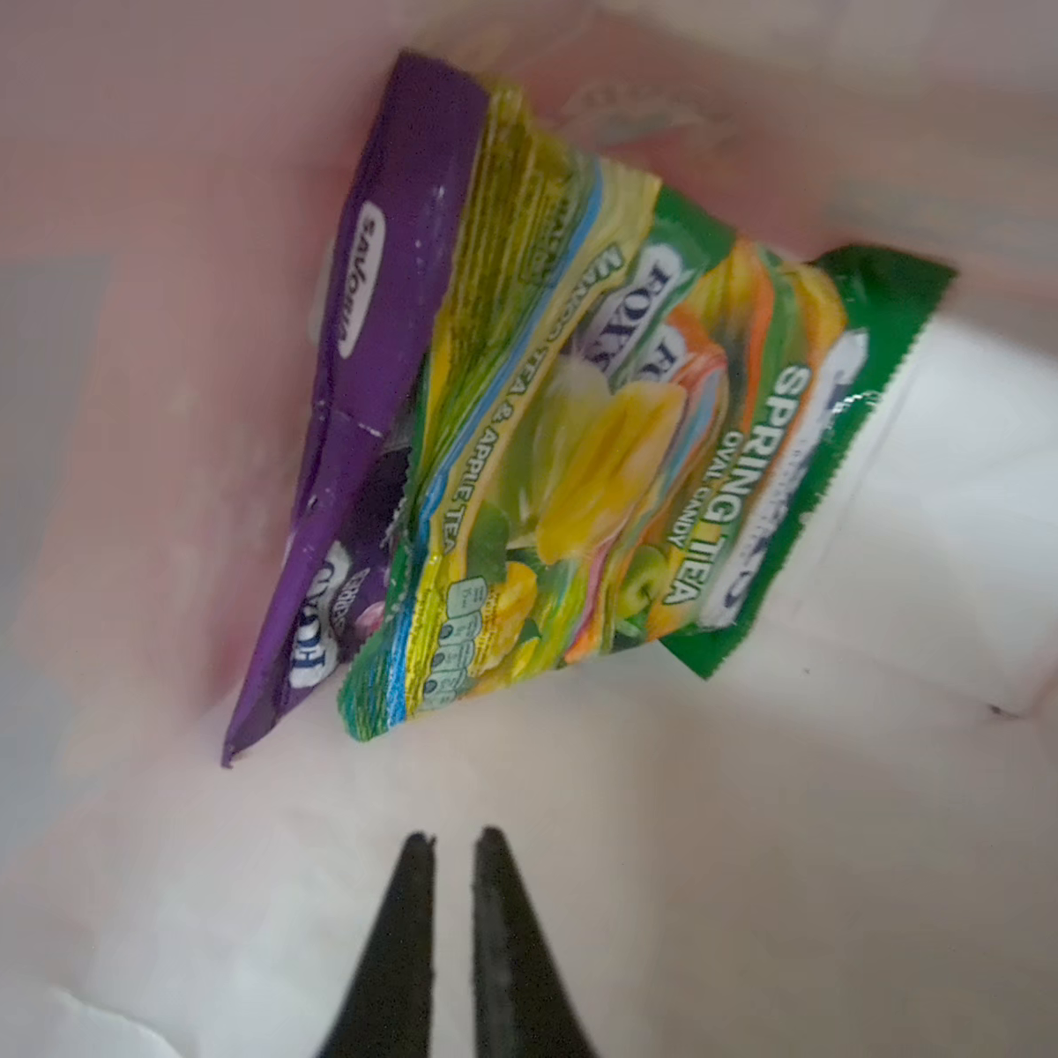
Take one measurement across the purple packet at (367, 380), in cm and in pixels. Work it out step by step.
True span ≈ 11.8 cm
Endpoints: (295, 705), (438, 62)
Span in the image = √((438 − 295)² + (705 − 62)²) = 659 px
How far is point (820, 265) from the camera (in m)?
0.148
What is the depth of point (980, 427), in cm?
16.1
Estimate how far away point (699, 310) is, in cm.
12.2
